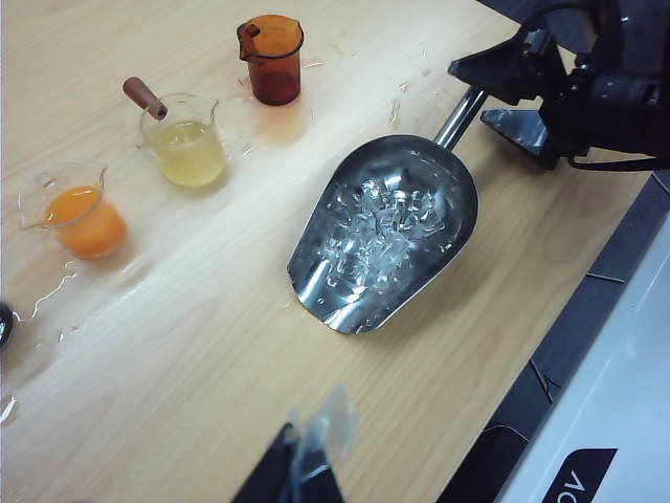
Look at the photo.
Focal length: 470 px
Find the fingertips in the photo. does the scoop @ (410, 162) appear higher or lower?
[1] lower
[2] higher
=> [2] higher
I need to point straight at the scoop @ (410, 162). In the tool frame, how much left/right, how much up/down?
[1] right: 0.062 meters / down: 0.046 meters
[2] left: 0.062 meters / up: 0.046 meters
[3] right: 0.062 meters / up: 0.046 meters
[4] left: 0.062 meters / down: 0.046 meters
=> [1] right: 0.062 meters / down: 0.046 meters
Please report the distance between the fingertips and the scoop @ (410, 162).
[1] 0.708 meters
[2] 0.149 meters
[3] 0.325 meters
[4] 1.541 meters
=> [3] 0.325 meters
